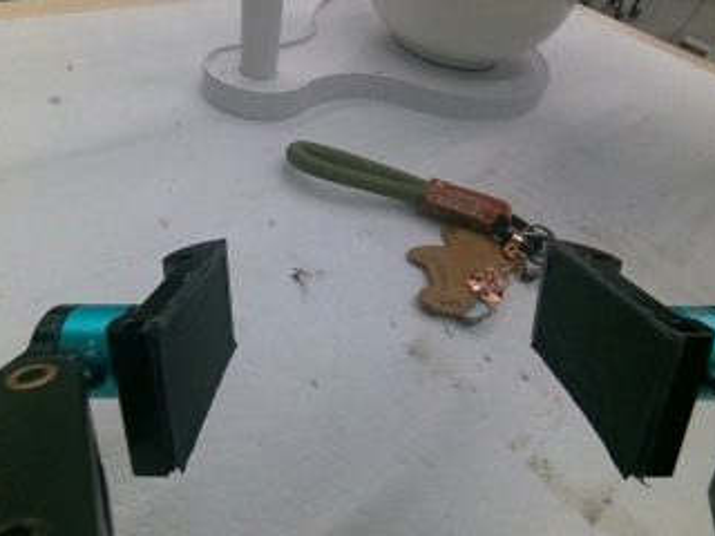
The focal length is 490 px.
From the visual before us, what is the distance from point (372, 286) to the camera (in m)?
0.187

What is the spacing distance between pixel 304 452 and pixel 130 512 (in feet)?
0.153

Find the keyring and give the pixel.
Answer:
[450, 240]

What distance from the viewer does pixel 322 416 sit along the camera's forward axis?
0.146 meters

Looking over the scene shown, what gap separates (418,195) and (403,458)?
11.6 cm

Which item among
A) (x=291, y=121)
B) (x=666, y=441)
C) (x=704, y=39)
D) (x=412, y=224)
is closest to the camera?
(x=666, y=441)

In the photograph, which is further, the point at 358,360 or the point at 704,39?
the point at 704,39

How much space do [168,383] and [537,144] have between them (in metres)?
0.277

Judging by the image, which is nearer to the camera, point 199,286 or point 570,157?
point 199,286

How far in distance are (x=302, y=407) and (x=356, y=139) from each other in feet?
0.513

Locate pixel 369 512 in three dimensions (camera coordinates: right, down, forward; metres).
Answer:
(0.003, 0.066, 0.130)

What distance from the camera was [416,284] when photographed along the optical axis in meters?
0.193

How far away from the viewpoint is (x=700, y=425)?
174 mm

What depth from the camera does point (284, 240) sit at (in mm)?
194

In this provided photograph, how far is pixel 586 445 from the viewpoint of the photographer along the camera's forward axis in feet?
0.521

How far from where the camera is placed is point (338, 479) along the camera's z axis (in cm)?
13.4

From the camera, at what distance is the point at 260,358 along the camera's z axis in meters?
0.155

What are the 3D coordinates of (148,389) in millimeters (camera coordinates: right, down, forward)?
(-31, 18, 71)
